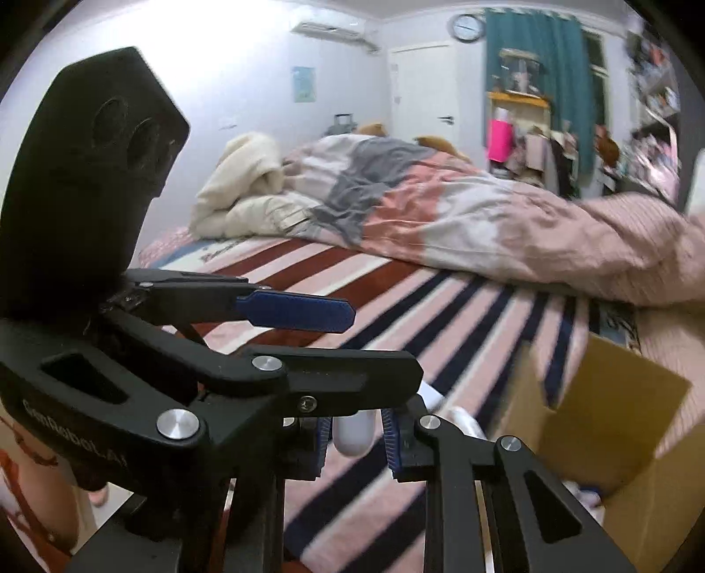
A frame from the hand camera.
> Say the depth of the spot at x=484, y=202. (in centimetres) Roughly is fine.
It's about 51 cm away.
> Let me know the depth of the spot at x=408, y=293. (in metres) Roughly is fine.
It's roughly 0.50 m from the lens.
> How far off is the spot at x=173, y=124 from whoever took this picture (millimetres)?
77 mm from the camera.
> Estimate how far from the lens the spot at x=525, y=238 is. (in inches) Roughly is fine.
About 17 in.
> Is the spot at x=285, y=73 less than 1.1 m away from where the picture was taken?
No
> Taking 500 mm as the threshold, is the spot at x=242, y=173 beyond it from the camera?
Yes
